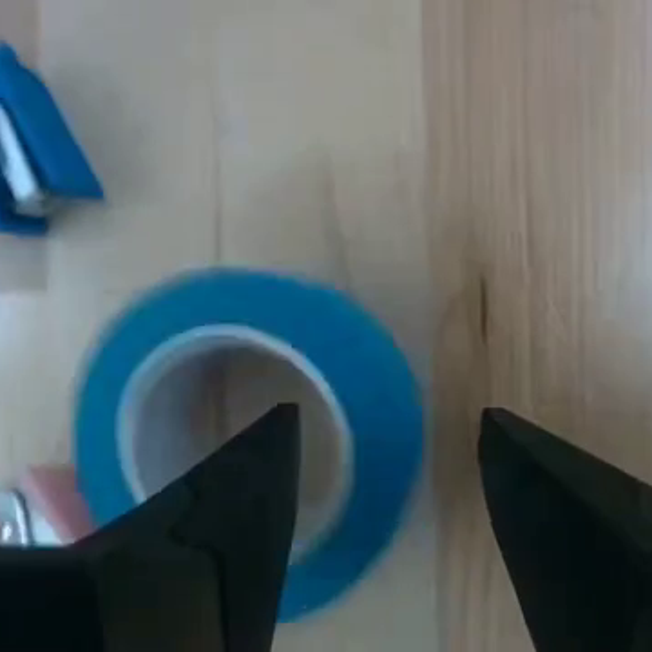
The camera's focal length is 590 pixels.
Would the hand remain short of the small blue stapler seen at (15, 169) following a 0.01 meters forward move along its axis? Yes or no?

yes

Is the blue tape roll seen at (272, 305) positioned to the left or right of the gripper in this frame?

left

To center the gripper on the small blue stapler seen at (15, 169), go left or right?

left

